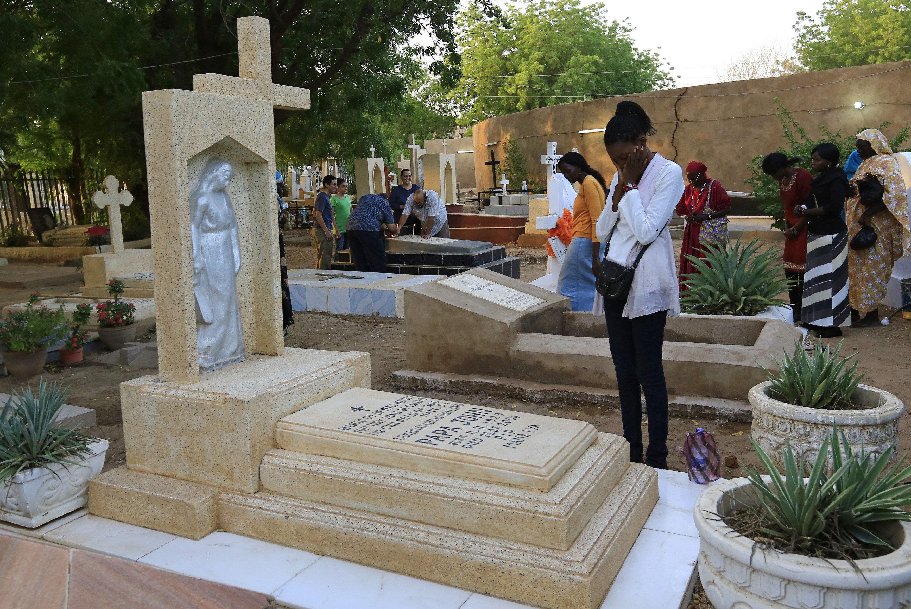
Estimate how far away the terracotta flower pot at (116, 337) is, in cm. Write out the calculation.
Edges: (99, 335), (135, 332)
Physical size ≈ 36.7 cm
Size in pixels = √((135 − 99)² + (335 − 332)²) = 36 px
Focal length ≈ 700 px
Depth = focal length × physical size / size in pixels = 700 × 36.7 / 36 = 713.6 cm
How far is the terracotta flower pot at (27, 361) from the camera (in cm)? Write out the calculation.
Edges: (3, 360), (46, 360)
Physical size ≈ 37.2 cm
Size in pixels = 46 − 3 = 43 px
Depth = focal length × physical size / size in pixels = 700 × 37.2 / 43 = 605.6 cm
